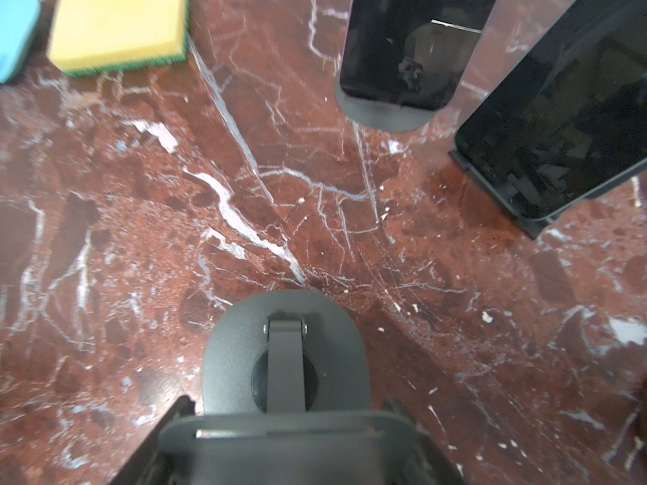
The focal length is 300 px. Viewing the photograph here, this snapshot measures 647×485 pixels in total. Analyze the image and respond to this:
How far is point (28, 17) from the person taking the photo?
240 millimetres

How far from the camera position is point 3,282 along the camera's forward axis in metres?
0.196

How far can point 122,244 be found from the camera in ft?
0.677

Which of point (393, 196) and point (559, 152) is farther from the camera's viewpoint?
point (393, 196)

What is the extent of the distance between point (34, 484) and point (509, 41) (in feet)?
1.468

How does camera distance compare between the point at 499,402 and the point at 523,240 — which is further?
the point at 523,240

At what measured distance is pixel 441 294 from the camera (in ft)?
0.673

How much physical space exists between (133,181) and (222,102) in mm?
95

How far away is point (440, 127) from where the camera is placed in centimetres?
23.8

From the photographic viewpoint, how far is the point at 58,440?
6.77 inches

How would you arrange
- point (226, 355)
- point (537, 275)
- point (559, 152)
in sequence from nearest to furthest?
point (226, 355)
point (559, 152)
point (537, 275)

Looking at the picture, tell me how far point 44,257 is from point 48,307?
0.121 ft

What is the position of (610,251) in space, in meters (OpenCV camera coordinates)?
(0.179, 0.005, 0.216)

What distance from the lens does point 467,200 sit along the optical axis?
0.732 feet

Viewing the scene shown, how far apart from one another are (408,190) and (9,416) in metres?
0.308

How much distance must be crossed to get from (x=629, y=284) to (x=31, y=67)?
495 millimetres

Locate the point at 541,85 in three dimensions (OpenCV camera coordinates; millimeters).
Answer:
(109, -75, 168)

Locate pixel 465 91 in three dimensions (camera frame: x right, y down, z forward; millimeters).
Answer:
(107, -109, 246)

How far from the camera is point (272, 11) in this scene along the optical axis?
10.50 inches

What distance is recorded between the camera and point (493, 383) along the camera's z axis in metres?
0.193

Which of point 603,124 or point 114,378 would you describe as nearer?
point 603,124

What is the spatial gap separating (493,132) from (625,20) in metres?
0.060

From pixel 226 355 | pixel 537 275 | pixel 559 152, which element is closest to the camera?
pixel 226 355
